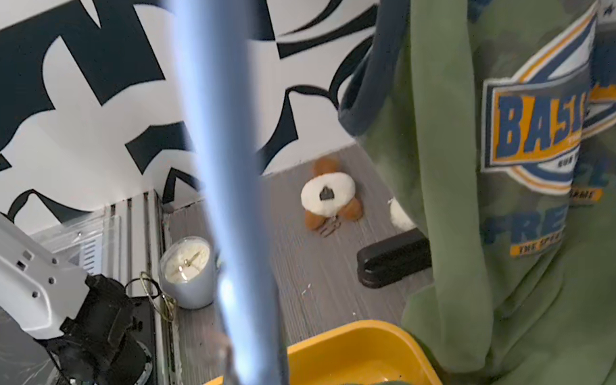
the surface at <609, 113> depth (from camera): 35.9 cm
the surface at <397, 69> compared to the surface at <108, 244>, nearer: the surface at <397, 69>
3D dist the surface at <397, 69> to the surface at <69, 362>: 38.0 cm
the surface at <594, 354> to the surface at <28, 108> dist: 70.6 cm
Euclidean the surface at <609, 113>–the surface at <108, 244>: 64.0 cm
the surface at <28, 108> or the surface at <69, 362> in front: the surface at <69, 362>
